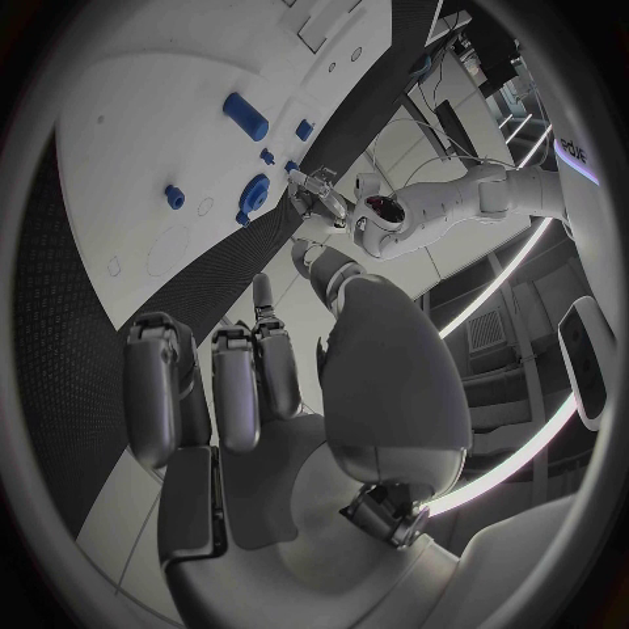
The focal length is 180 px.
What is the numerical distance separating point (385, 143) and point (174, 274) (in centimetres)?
155.7

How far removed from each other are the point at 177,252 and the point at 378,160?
152.4cm

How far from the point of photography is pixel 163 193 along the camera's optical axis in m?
0.11

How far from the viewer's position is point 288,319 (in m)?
1.54

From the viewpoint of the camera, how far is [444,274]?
1.27m

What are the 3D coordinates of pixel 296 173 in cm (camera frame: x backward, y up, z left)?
(-29.2, 21.3, 2.3)

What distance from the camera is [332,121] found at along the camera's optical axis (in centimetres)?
29.8

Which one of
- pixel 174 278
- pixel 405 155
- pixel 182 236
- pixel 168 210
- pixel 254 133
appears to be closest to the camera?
pixel 254 133

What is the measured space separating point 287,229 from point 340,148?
425mm

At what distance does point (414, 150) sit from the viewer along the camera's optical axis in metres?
1.00

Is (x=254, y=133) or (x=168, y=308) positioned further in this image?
(x=168, y=308)

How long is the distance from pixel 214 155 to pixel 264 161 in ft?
0.36

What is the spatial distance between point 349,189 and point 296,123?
1.35 metres

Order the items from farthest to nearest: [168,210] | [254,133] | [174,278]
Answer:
[174,278] → [168,210] → [254,133]

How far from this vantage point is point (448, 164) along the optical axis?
36.00 inches

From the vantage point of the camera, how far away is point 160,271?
0.570 ft

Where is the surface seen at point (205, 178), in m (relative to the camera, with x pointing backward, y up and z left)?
(-0.147, 0.116, 0.110)

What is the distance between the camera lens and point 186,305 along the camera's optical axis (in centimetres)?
33.2

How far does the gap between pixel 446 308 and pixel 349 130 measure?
285.8 cm

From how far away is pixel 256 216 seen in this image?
0.36 m

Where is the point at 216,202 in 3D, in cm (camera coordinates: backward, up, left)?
(-19.8, 11.9, 12.2)

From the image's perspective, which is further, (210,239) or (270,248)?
(270,248)

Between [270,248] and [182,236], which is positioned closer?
[182,236]
